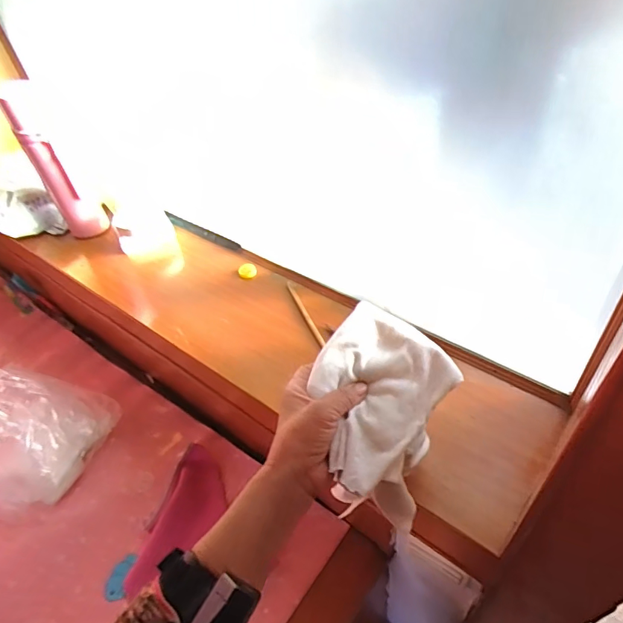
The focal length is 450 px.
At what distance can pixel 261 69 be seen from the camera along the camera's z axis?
1.36 m

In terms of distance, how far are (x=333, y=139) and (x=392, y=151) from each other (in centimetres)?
17.7

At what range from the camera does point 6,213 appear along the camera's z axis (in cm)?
87.2

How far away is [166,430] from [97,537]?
213 mm

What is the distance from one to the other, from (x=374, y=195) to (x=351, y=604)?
3.192ft

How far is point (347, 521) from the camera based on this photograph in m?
0.68

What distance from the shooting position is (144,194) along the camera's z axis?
2.815ft

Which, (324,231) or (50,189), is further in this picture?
(324,231)

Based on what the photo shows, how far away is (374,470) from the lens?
1.224ft

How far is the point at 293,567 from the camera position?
0.65m

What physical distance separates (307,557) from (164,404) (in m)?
0.42

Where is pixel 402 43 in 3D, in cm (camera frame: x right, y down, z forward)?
(29.8, -85.3, 148.4)

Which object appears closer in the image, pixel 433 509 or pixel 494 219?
pixel 433 509

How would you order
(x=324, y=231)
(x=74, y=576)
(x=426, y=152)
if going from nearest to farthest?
(x=74, y=576)
(x=324, y=231)
(x=426, y=152)

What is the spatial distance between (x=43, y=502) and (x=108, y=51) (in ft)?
3.21

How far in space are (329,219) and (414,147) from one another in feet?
1.19

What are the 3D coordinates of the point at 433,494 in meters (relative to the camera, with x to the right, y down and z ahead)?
(0.135, 0.202, 0.474)

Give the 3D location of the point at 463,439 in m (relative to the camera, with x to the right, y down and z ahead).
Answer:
(0.182, 0.153, 0.515)

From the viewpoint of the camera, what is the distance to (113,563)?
0.73 metres

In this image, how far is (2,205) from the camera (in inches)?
34.12

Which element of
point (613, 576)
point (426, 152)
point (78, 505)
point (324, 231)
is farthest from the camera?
point (426, 152)

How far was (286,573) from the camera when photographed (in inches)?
25.09

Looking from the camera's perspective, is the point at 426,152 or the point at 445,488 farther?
the point at 426,152
